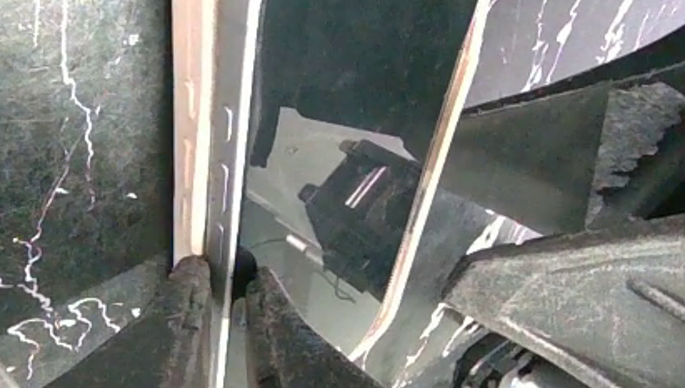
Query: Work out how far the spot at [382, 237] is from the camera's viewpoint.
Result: About 0.185 m
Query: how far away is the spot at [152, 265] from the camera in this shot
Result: About 0.152 m
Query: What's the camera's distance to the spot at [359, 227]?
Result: About 0.171 m
